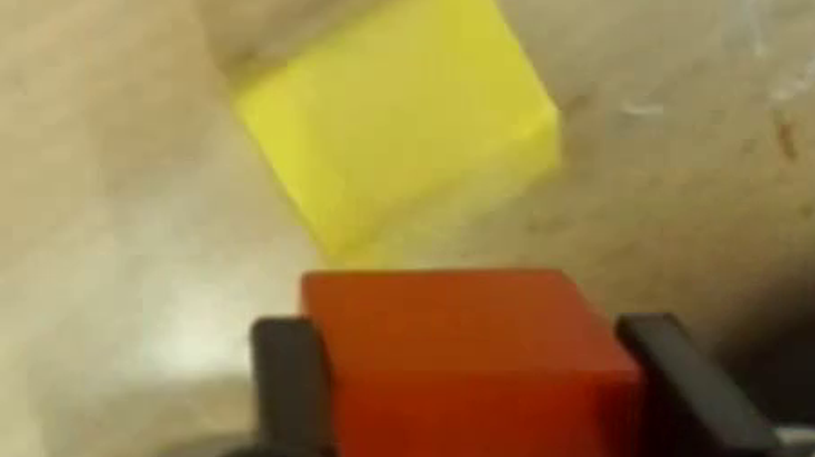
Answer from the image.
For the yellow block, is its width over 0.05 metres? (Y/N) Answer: N
